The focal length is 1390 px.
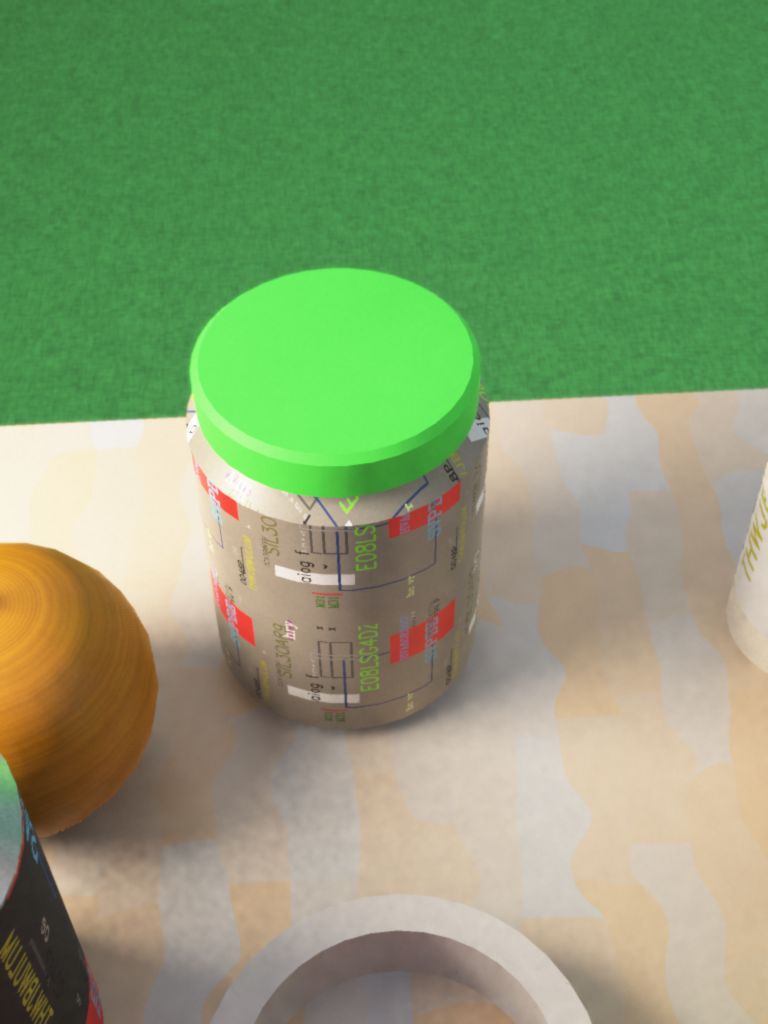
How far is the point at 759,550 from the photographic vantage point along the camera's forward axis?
0.40 meters

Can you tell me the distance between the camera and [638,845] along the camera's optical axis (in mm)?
388

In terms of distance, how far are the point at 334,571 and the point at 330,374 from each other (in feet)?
0.16

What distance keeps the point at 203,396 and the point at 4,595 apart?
0.07 m

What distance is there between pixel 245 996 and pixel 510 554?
0.18 m

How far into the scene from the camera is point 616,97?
226.3cm

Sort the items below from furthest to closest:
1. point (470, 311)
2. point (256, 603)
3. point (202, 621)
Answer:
point (470, 311) > point (202, 621) > point (256, 603)

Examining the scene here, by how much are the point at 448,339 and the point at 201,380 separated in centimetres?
6.3

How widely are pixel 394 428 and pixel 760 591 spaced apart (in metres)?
0.14

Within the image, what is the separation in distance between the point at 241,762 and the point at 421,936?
0.08 metres

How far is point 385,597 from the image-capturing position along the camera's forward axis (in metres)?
0.36

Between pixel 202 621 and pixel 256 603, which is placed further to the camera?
pixel 202 621

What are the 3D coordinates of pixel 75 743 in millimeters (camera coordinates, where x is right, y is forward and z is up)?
(-77, 349, -58)

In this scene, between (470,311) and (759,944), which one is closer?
(759,944)

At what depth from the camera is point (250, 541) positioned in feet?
1.16

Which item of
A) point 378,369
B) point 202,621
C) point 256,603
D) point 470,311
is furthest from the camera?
point 470,311

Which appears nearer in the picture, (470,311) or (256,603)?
(256,603)

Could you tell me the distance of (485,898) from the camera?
378 mm

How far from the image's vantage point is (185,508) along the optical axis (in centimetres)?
47.4

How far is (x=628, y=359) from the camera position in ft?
6.05

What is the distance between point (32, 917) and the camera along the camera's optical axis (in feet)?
0.93

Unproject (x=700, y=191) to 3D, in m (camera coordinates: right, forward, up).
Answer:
(0.475, 2.091, 0.481)

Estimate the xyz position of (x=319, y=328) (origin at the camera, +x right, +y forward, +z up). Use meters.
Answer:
(-0.017, 0.358, 0.047)
